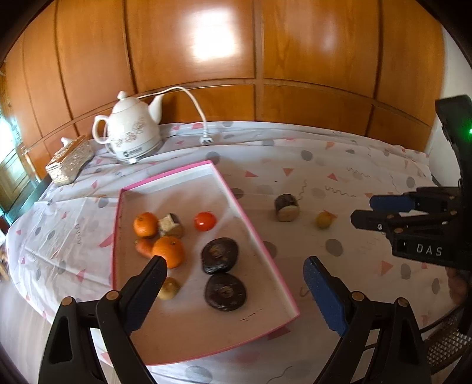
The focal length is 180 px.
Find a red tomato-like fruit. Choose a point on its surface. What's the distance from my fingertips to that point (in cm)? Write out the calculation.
Where the fingertips would meet: at (234, 253), depth ~ 13.1 cm
Red tomato-like fruit: at (206, 221), depth ~ 24.3 cm
Forward = object depth - fingertip depth = 24.3 - 13.1 = 11.2 cm
Right of the fingertips ~ -3.8 cm
Down from the fingertips ~ -1.3 cm
Distance = sqrt(forward**2 + right**2 + down**2) = sqrt(11.2**2 + (-3.8)**2 + (-1.3)**2) = 11.9 cm
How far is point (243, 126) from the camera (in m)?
0.492
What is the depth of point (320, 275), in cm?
8.7
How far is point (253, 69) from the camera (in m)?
0.393
